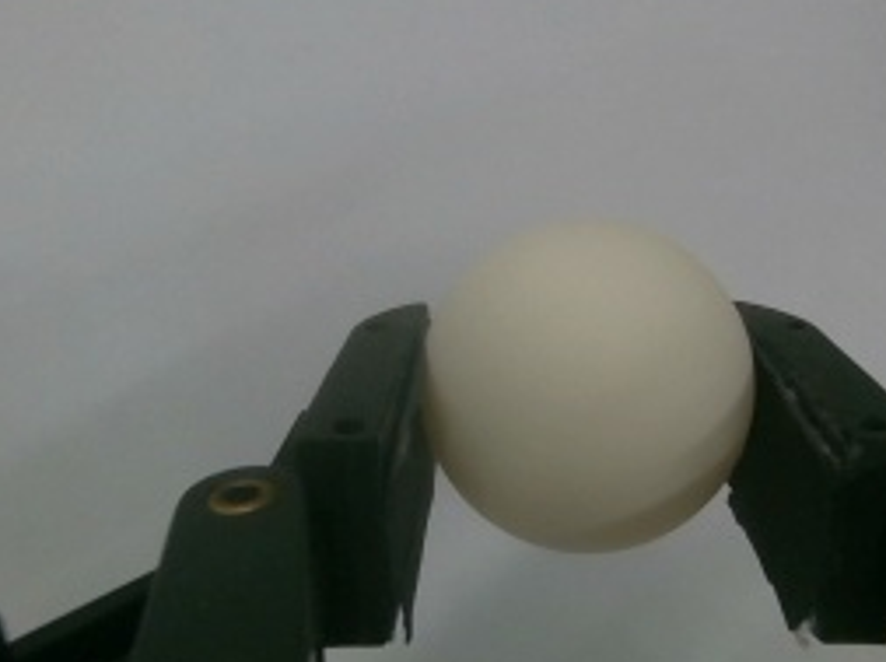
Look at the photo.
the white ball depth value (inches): 3
